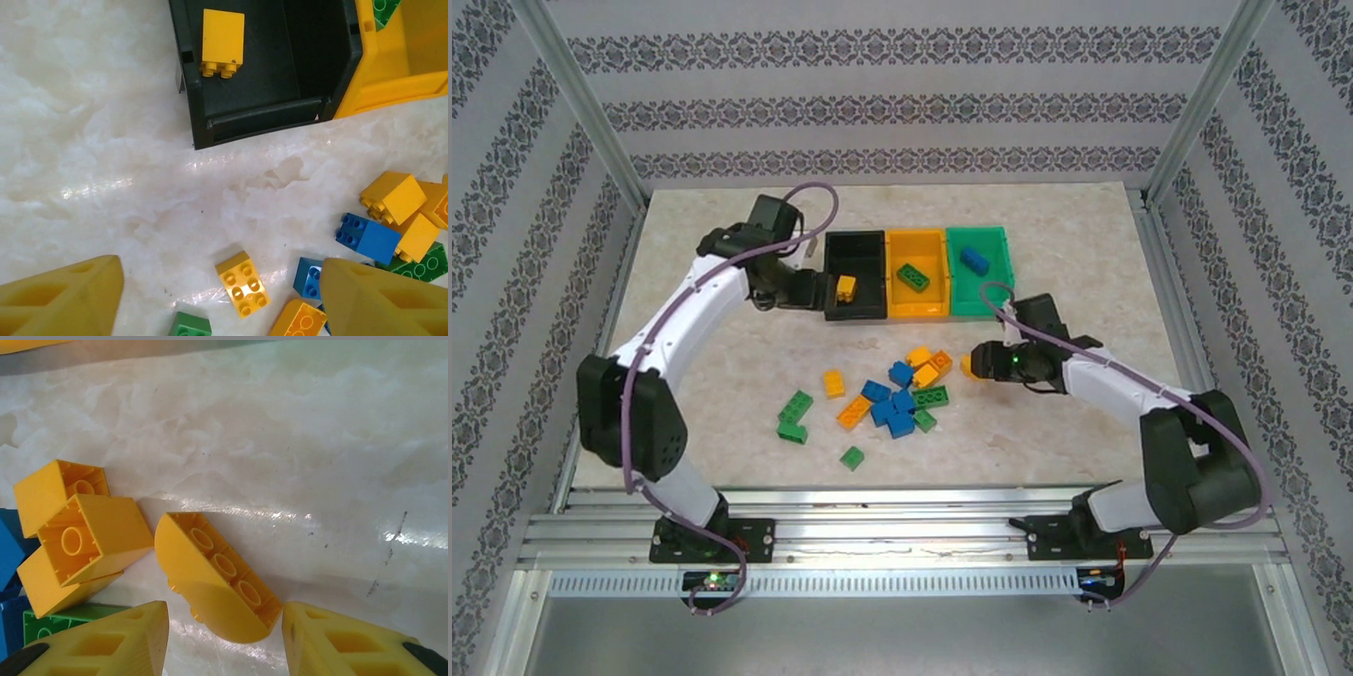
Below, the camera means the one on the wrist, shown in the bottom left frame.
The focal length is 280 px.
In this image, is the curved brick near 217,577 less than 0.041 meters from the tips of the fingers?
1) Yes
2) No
1
